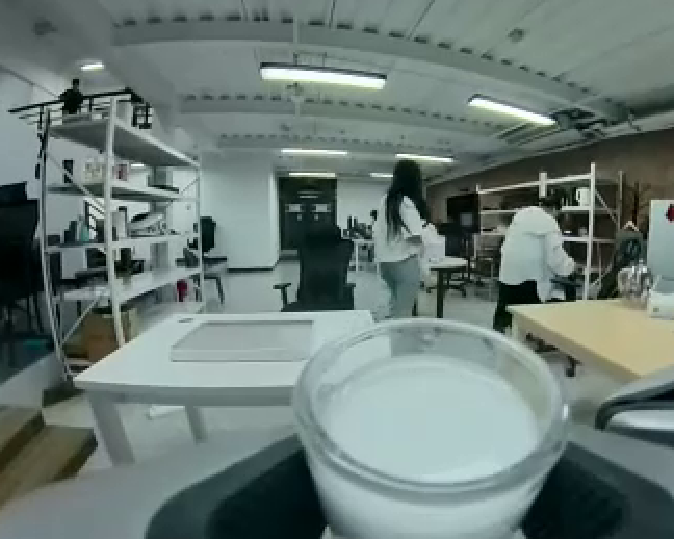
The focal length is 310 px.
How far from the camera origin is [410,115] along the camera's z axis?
4149 millimetres

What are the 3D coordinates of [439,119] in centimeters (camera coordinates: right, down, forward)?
(142.2, -223.1, 418.7)

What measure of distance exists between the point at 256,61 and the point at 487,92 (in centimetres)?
255.6

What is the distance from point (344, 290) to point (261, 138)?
442.1 cm

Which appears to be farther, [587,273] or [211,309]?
[211,309]

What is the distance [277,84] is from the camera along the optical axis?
3.543 m

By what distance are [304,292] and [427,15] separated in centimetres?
242.0

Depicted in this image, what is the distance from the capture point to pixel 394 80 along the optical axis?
10.546 feet

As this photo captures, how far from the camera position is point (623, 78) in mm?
1994

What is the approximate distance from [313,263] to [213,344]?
72.15 inches

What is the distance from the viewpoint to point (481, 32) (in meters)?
2.037

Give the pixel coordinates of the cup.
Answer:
(429,450)

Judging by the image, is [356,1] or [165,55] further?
[165,55]

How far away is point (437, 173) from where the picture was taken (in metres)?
5.758

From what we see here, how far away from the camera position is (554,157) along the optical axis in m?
3.991

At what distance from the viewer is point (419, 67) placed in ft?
9.019

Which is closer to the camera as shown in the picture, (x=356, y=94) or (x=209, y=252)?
(x=356, y=94)

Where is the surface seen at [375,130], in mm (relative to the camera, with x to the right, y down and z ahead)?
(573, -2357, 5060)
